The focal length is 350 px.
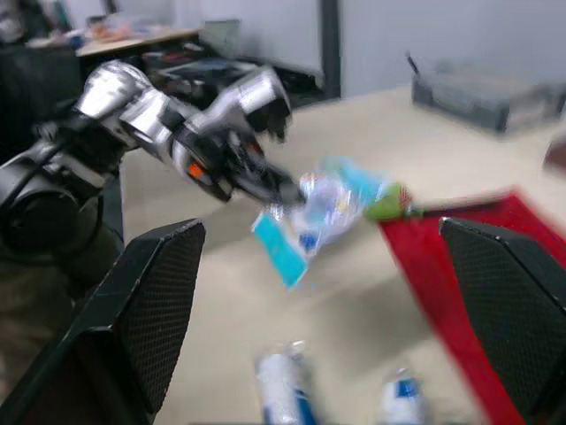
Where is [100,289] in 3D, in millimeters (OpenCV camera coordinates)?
(-34, 15, 63)

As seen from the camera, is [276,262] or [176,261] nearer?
[176,261]

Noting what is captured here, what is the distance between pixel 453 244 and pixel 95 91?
0.351 metres

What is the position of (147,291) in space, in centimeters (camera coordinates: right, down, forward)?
(-2.6, 1.5, 6.4)

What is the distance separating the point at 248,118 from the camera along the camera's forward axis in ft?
0.982

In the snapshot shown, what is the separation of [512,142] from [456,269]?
1.821ft

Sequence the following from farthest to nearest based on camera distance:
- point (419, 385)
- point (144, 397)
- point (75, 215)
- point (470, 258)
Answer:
point (75, 215) > point (419, 385) > point (470, 258) > point (144, 397)

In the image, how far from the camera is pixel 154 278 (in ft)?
0.222

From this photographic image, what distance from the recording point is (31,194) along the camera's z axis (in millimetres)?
294

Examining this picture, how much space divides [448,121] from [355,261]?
0.409 meters

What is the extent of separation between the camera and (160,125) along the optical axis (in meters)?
0.315

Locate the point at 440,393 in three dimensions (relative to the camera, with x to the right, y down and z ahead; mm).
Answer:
(110, 132, 243)

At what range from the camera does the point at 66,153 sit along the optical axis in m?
0.325

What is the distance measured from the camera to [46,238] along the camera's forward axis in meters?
0.314

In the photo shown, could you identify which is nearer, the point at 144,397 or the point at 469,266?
the point at 144,397

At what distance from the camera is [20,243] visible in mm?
301

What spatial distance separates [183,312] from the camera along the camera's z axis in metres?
0.081

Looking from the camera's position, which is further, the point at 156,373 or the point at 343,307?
the point at 343,307

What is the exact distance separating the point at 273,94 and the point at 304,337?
0.685 feet

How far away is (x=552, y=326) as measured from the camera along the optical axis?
6.0cm

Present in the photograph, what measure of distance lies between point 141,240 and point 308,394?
22.4 cm

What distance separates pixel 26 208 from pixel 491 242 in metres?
0.346

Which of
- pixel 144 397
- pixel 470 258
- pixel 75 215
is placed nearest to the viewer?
pixel 144 397
